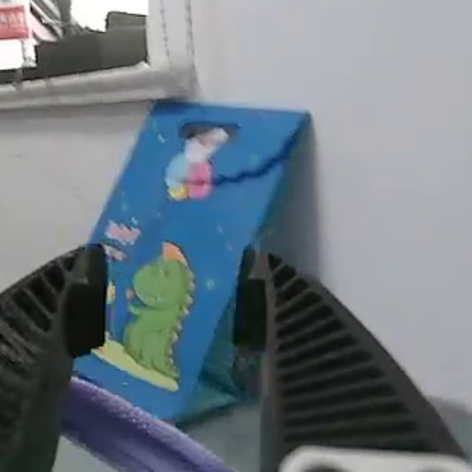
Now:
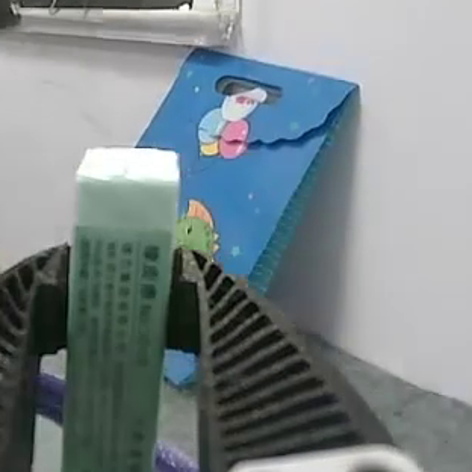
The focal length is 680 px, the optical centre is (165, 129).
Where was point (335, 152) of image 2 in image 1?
[295, 178]
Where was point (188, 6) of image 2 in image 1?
[144, 63]
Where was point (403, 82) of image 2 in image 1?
[350, 105]
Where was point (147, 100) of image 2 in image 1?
[116, 159]
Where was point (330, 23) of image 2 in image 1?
[277, 60]
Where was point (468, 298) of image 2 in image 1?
[440, 306]
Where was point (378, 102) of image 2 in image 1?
[330, 127]
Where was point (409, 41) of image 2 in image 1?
[349, 66]
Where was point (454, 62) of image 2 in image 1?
[393, 79]
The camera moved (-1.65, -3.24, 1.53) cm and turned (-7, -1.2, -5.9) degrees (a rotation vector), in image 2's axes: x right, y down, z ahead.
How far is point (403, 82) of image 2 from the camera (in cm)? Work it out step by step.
Same point in image 1: (350, 105)
Lens distortion: small
Without the rotation = (350, 105) rotated by (7, 1.2, 5.9) degrees = (373, 41)
Shift in y = 41 − 82 = -41 px
Pixels from centre = 41 − 129 = -88 px
Depth = (focal length × move down − pixels from centre × move ahead) / shift = (680 × (-3.24) − (-88) × 1.53) / (-41) = (-2203.2 − (-134.64)) / (-41) = -2068.56 / (-41) = 50.5 cm
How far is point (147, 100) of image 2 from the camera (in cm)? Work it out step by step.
Same point in image 1: (116, 159)
Lens distortion: small
Without the rotation = (116, 159) rotated by (7, 1.2, 5.9) degrees = (132, 71)
Shift in y = 71 − 100 = -29 px
Pixels from centre = 71 − 129 = -58 px
Depth = (focal length × move down − pixels from centre × move ahead) / shift = (680 × (-3.24) − (-58) × 1.53) / (-29) = (-2203.2 − (-88.74)) / (-29) = -2114.46 / (-29) = 72.9 cm
